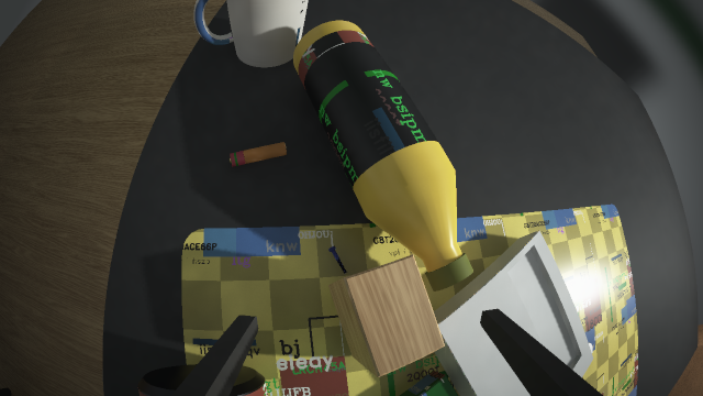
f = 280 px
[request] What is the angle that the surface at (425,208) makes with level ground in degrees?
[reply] ~35°
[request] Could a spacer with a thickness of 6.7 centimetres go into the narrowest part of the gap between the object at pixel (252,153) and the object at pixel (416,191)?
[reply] no
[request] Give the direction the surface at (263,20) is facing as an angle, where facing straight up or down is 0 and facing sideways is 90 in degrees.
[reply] ~88°
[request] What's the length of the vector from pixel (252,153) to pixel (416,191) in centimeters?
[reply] ~12.5 centimetres
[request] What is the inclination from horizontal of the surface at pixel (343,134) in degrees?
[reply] ~69°
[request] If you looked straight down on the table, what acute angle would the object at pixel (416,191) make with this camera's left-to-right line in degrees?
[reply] ~65°
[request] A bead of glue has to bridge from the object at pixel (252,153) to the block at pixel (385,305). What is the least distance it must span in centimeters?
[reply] ~10.4 centimetres
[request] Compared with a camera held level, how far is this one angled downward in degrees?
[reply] ~65°
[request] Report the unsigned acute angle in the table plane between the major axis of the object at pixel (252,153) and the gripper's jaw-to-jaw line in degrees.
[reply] ~19°
